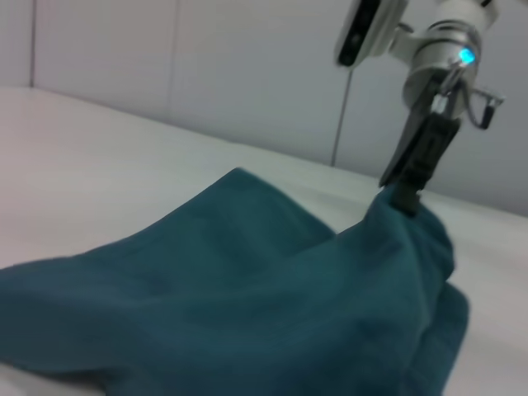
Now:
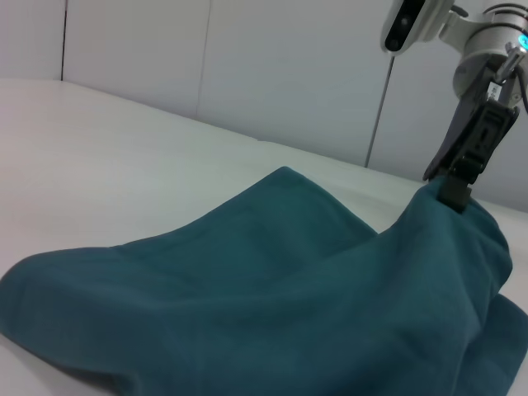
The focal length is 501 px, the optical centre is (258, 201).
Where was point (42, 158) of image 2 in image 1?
[11, 165]
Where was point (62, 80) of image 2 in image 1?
[31, 86]
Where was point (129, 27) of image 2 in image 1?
[97, 32]
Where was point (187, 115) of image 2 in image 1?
[158, 118]
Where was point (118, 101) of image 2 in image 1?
[88, 105]
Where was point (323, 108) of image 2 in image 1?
[289, 110]
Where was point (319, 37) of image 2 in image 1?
[284, 41]
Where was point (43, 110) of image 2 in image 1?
[12, 116]
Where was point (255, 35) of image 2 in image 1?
[222, 39]
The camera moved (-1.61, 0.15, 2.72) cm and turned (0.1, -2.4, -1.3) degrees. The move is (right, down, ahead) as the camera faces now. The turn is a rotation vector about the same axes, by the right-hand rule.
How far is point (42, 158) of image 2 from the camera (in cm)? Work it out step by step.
In image 1: (11, 165)
Lens distortion: small
Without the rotation = (11, 165) rotated by (-0.1, 2.4, 1.3) degrees = (37, 161)
Disparity in x = 37 - 42 = -5 px, too small to triangulate
Depth by eye ≈ 58.0 cm
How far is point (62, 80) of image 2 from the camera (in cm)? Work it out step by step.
In image 1: (31, 86)
Lens distortion: small
Without the rotation = (31, 86) rotated by (-0.1, 2.4, 1.3) degrees = (59, 84)
Disparity in y = 84 - 80 = 4 px, too small to triangulate
Depth by eye ≈ 121.5 cm
